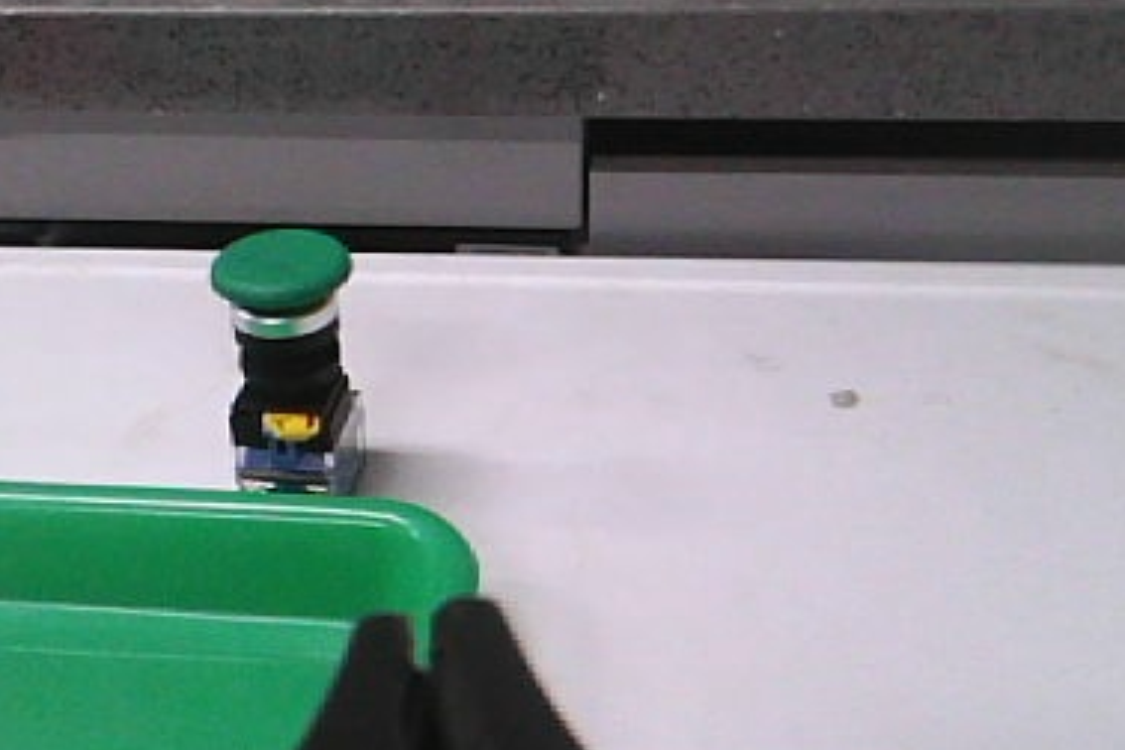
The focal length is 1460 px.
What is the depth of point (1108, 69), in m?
0.476
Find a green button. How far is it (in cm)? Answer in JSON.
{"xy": [275, 272], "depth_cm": 38.7}
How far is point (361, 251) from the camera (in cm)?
57.4
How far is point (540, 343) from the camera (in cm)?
49.6
